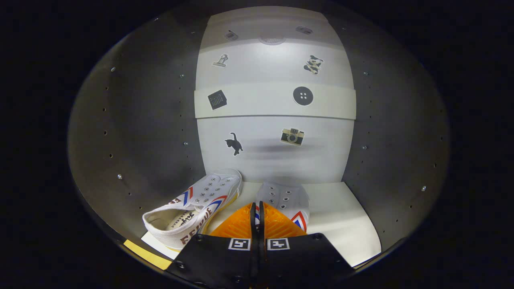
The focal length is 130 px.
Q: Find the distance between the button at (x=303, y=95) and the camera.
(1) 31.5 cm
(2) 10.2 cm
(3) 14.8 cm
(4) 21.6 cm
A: (4)
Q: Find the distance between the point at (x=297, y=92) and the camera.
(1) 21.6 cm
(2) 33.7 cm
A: (1)
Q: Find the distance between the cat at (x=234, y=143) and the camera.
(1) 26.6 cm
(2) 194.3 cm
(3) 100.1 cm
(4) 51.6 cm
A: (1)
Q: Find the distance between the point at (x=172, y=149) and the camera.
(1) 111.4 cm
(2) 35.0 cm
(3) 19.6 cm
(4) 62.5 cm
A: (3)
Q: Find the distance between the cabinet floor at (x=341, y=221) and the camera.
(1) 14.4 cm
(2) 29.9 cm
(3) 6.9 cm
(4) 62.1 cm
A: (1)
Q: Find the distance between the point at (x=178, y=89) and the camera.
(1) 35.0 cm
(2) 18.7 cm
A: (2)
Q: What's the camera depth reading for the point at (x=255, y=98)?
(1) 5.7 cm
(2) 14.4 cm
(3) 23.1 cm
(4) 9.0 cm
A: (3)
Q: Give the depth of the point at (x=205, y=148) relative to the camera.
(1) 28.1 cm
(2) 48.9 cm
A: (1)
